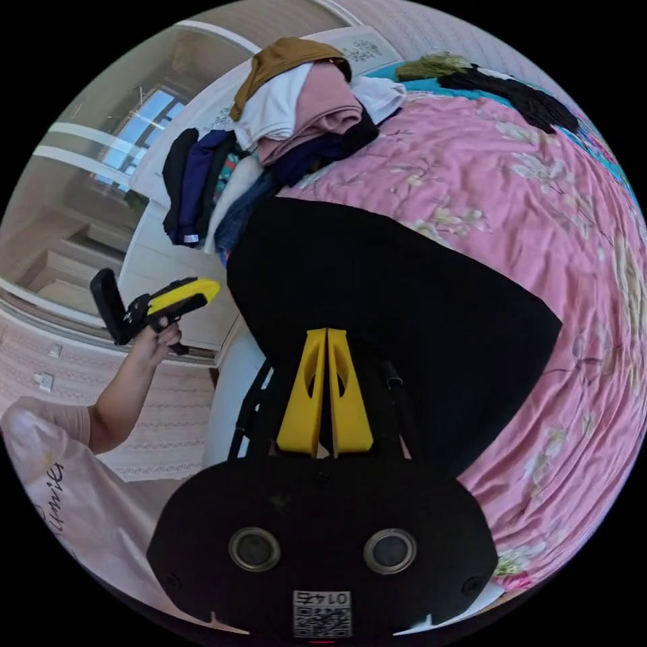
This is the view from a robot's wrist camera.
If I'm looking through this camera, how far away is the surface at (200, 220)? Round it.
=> 57 cm
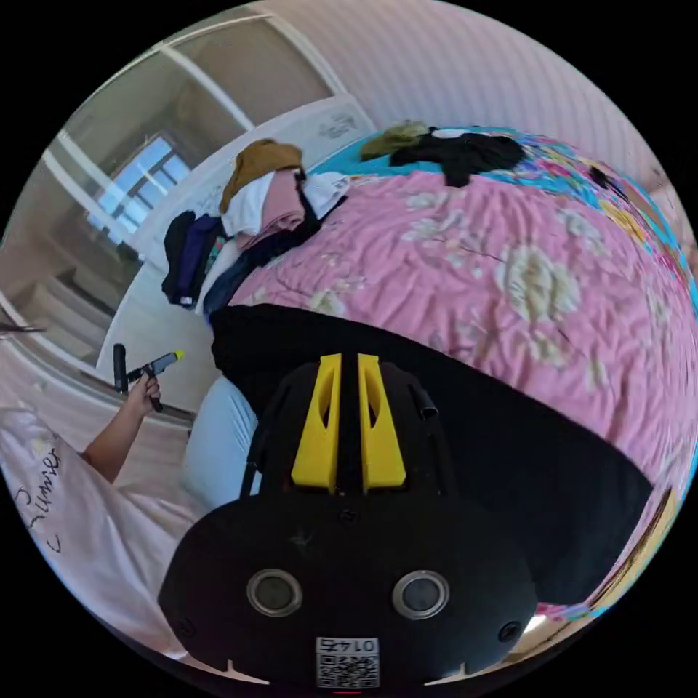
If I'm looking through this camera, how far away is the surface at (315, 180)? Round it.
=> 80 cm
